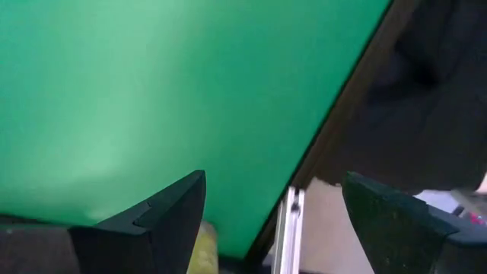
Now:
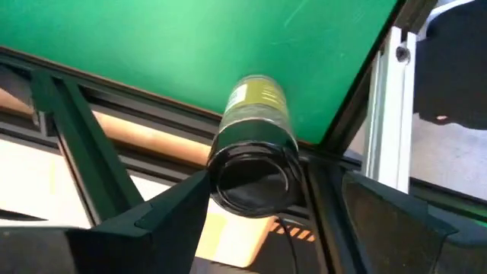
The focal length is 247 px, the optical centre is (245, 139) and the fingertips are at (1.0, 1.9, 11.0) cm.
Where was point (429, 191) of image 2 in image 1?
out of view
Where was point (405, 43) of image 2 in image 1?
[298, 197]
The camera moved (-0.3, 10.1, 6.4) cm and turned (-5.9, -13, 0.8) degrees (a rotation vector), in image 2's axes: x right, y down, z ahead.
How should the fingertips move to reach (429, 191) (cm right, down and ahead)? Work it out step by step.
Same point in image 1: out of view, so can't triangulate
Estimated depth ≈ 22.8 cm
Right of the camera ≈ 17.2 cm
Down from the camera ≈ 4.9 cm
Offset = (right, down, depth) - fingertips = (17.2, 4.9, 22.8) - (1.0, 1.9, 11.0) = (16.2, 3.0, 11.8) cm
Between the fingers? no
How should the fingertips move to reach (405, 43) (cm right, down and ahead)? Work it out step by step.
Same point in image 1: (298, 197)
Lens distortion: small
With the camera's turn undone = (298, 197) rotated by (5.9, 13, -0.8) degrees = (360, 173)
Shift in y = 173 - 43 = 130 px
Pixels from centre = 173 - 139 = 34 px
Depth = (focal length × move down - pixels from centre × move ahead) / shift = (247 × 10.1 - 34 × 6.4) / 130 = (2494.7 - 217.6) / 130 = 2277.1 / 130 = 17.5 cm
Right of the camera ≈ 11.5 cm
Down from the camera ≈ -6.9 cm
Offset = (right, down, depth) - fingertips = (11.5, -6.9, 17.5) - (1.0, 1.9, 11.0) = (10.5, -8.8, 6.5) cm
Between the fingers? no
